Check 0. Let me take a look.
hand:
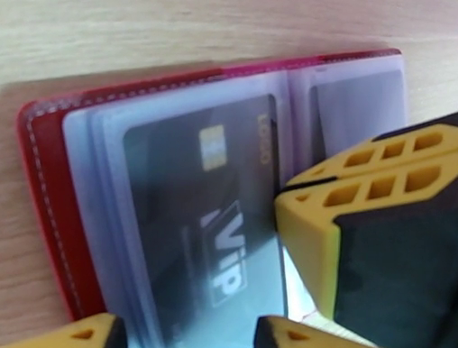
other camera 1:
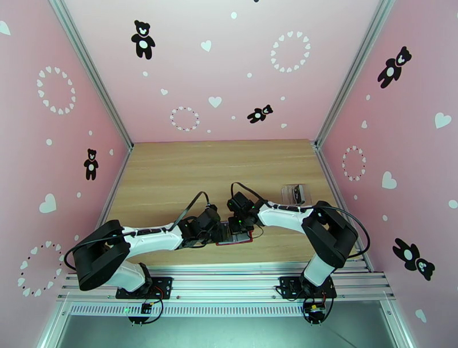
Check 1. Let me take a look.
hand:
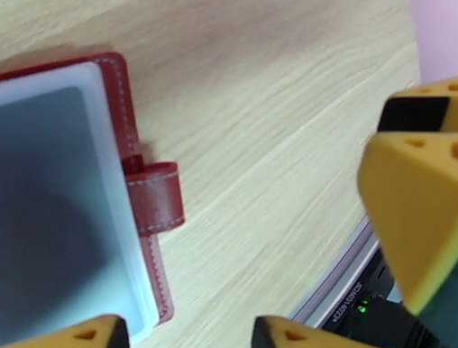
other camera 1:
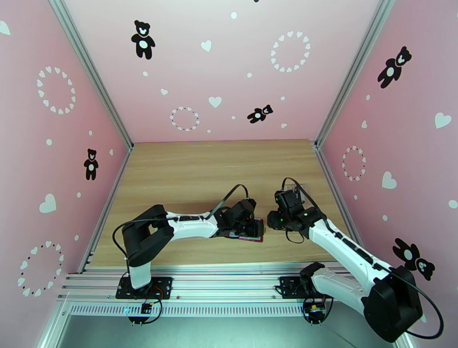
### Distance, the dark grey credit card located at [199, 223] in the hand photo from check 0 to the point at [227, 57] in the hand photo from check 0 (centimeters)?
Just about 4.9 cm.

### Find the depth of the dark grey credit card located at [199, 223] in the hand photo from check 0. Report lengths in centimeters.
Around 10.3 cm.

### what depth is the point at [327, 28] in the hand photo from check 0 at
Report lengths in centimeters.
Approximately 13.2 cm.

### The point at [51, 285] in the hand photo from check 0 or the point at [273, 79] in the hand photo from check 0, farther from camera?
My answer is the point at [273, 79] in the hand photo from check 0.

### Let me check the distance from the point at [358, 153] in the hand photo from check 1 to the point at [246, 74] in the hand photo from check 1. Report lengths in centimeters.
Approximately 13.6 cm.

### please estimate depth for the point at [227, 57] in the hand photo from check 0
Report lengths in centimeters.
I'd say 10.9 cm.

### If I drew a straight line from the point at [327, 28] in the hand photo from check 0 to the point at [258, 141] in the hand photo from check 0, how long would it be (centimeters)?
I'd say 5.6 cm.

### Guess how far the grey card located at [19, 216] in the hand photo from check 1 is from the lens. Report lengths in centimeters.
9.1 cm from the camera.

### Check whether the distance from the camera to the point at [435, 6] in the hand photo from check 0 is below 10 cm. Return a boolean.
false

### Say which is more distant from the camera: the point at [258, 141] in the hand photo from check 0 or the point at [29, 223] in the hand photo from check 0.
The point at [258, 141] in the hand photo from check 0 sits farther back.

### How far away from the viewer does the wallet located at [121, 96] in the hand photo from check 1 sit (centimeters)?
I'd estimate 12.1 cm.

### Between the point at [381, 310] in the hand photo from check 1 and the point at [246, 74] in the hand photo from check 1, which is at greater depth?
The point at [381, 310] in the hand photo from check 1, by depth.

